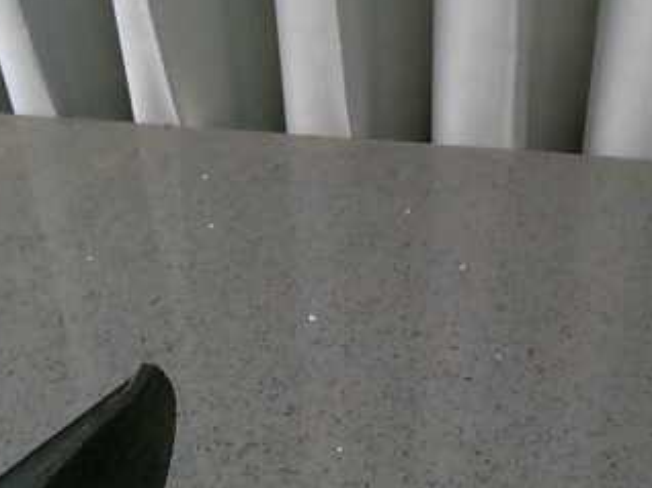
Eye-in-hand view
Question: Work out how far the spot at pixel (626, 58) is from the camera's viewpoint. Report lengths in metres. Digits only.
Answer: 0.607

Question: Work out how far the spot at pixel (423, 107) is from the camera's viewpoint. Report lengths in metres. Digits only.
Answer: 0.710

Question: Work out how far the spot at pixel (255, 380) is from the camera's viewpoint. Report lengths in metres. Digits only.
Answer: 0.455

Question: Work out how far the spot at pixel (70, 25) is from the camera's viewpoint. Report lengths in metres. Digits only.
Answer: 0.730

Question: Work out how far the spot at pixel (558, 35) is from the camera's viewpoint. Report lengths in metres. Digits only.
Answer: 0.634

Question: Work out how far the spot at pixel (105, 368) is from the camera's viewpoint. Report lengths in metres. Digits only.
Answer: 0.471

